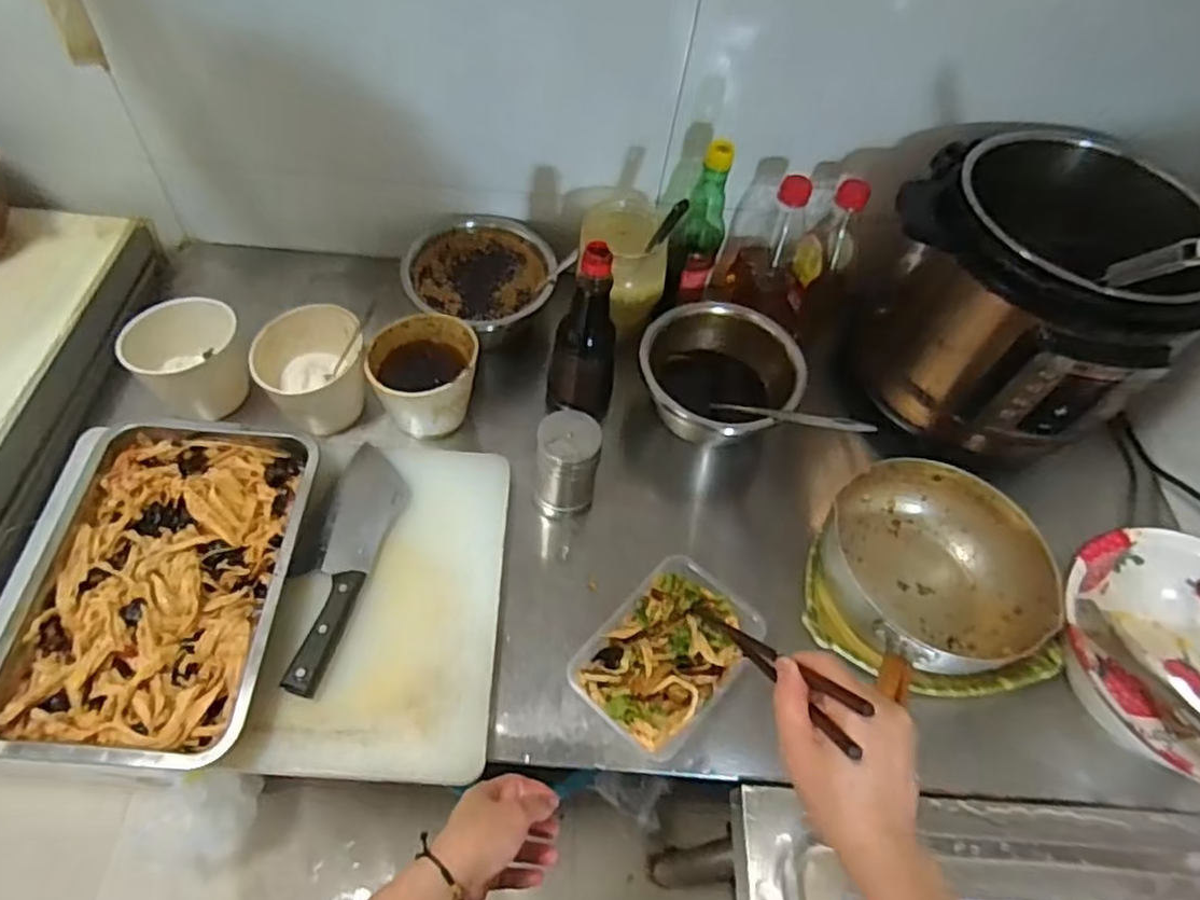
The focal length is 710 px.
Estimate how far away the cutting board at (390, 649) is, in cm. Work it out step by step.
Edge pixels: (397, 446), (397, 783)
True size ≈ 31.1 cm
Size in the image = 783 - 446 = 337 px
Distance from the camera = focal length · true size / size in the image = 710 · 31.1 / 337 = 65.5 cm
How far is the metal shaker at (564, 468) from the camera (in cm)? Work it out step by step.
Edge pixels: (569, 408), (567, 514)
True size ≈ 10.7 cm
Size in the image = √((569 - 567)² + (514 - 408)²) = 106 px
Distance from the camera = focal length · true size / size in the image = 710 · 10.7 / 106 = 71.7 cm
